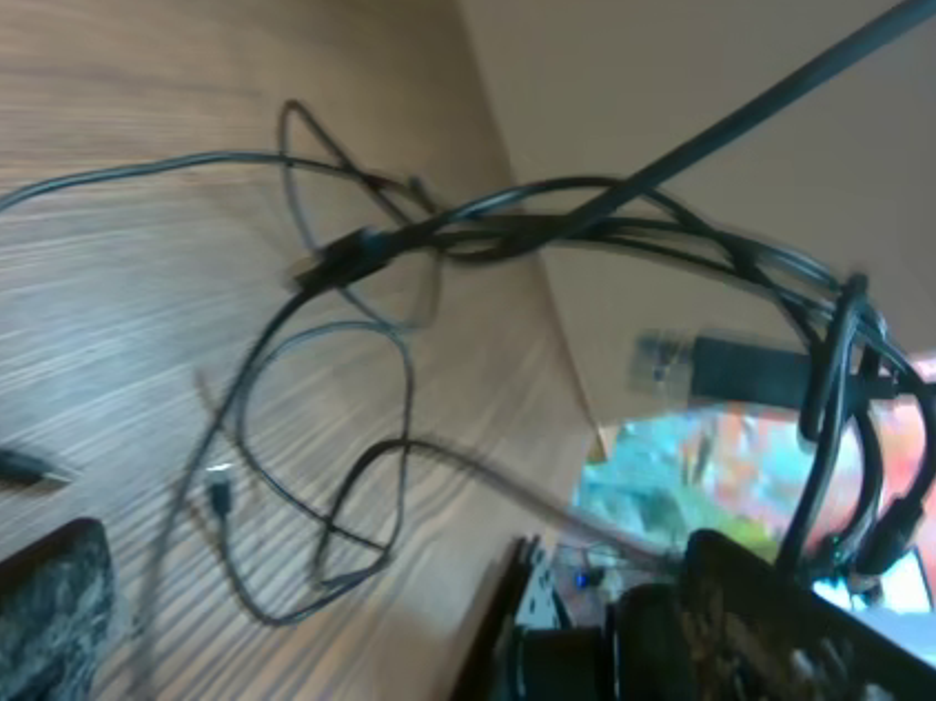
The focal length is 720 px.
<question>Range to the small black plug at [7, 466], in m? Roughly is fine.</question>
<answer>about 0.24 m</answer>
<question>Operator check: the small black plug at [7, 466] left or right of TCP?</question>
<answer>left</answer>
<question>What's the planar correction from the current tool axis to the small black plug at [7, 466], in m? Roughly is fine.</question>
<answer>0.13 m to the left; 0.08 m down</answer>
